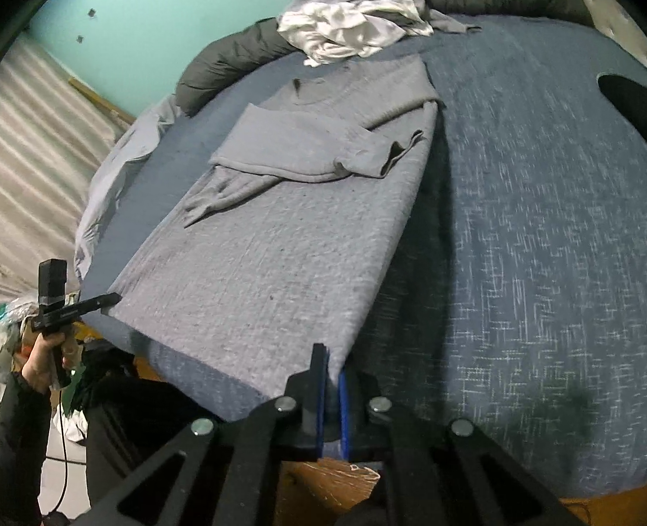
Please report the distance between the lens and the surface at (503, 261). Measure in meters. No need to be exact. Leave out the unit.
0.19
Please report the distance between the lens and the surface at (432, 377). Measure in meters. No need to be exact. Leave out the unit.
0.17
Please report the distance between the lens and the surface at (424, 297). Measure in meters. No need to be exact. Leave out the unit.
0.21
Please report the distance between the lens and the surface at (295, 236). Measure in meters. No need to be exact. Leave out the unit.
0.26
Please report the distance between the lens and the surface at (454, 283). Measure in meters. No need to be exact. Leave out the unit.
0.20
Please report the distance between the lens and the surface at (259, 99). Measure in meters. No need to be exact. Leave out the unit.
0.66
